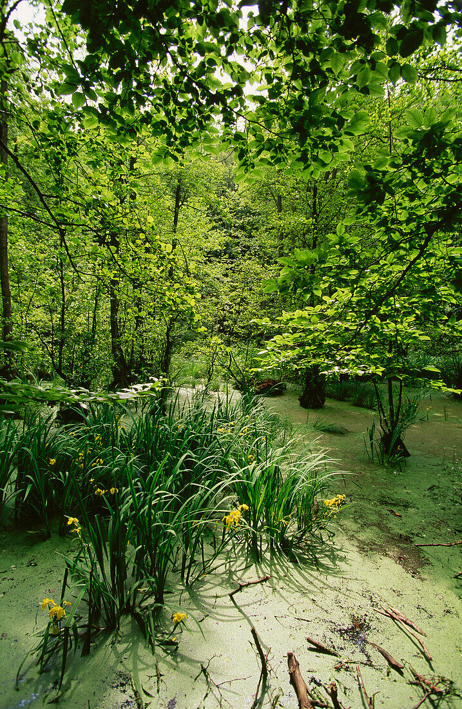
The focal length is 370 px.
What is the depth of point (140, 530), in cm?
204.8
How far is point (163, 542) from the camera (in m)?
2.080
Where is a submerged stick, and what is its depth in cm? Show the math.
Position in the image: (406, 629)
Endpoints: (374, 608), (432, 657)
Apparent span = sqrt((432 - 374)**2 + (657 - 608)**2) = 76 px
Actual span ~ 40.4 cm
Depth = focal length * actual span / apparent span = 370 * 40.4 / 76 = 196.7 cm
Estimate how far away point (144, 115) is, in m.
2.319
